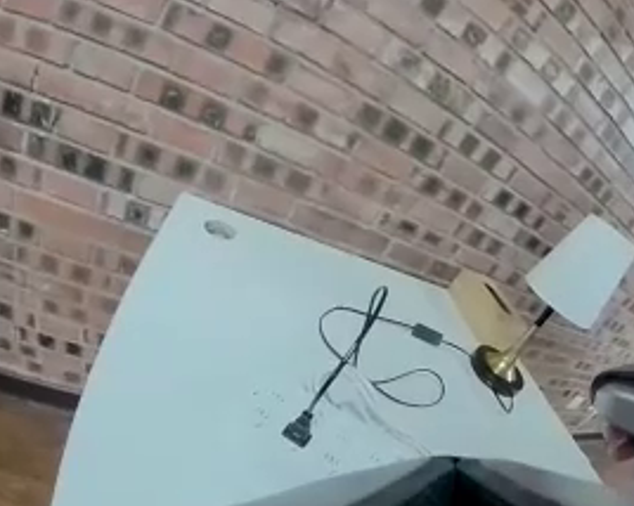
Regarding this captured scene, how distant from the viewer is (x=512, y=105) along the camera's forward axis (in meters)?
0.667

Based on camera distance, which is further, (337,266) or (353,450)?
(337,266)

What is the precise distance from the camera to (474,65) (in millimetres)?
627

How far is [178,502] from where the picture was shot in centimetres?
27.5

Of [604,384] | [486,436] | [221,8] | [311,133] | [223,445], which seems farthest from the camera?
[311,133]

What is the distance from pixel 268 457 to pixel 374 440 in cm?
11.9

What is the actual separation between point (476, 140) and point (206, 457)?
0.737 m

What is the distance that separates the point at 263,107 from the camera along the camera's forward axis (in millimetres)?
662

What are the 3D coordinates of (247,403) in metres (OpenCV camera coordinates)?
(-0.084, 0.163, 0.392)

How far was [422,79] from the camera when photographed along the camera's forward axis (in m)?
0.643

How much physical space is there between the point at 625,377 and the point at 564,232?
864mm

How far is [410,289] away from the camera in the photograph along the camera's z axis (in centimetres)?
81.6

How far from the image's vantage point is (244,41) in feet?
1.976

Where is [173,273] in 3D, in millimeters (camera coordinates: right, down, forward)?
(-203, 26, 526)

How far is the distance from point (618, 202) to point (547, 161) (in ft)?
1.121

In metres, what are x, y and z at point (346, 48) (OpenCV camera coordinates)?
(0.034, -0.367, 0.614)

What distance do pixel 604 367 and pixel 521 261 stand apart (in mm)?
1042

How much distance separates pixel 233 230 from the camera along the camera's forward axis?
0.695 meters

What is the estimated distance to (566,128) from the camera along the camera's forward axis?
2.269 feet

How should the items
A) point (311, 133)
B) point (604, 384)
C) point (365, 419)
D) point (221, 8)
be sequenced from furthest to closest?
point (311, 133) > point (221, 8) > point (365, 419) > point (604, 384)

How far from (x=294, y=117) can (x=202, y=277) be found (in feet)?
1.098

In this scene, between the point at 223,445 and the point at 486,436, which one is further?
the point at 486,436

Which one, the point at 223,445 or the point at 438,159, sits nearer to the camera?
the point at 223,445
